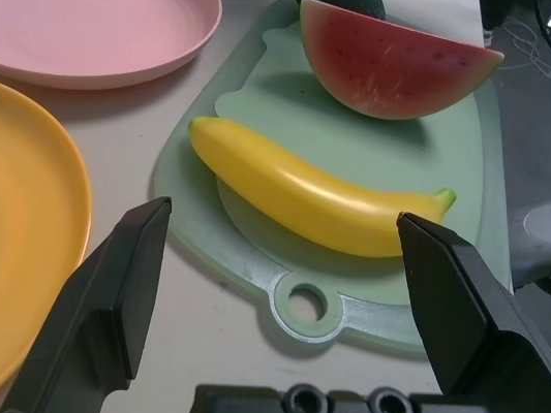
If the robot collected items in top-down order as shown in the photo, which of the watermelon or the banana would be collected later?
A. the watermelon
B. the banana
B
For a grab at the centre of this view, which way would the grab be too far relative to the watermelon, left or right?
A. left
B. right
A
